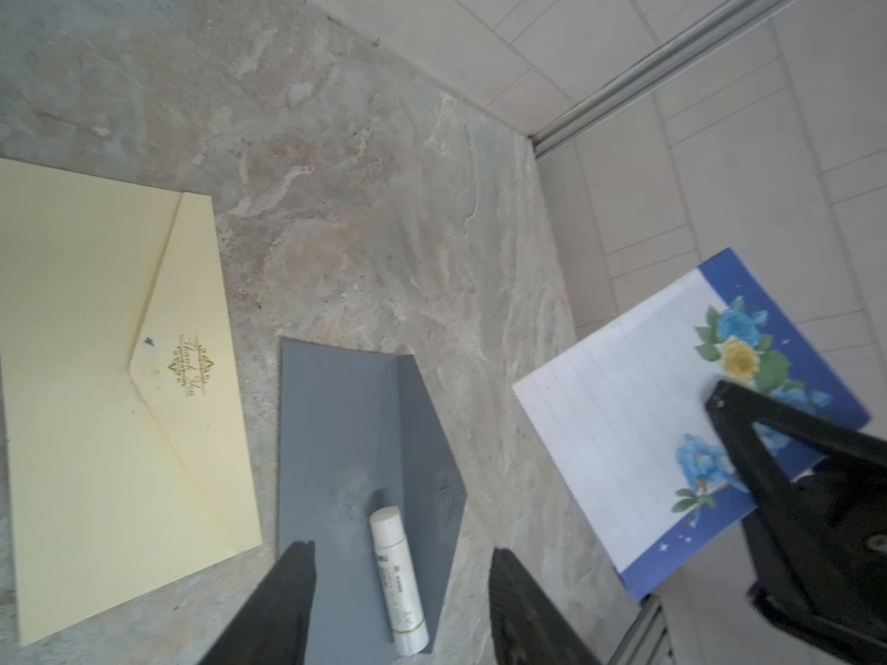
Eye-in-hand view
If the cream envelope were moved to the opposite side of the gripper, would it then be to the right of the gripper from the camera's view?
yes

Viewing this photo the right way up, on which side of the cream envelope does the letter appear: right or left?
right

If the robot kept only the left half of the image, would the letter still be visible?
no

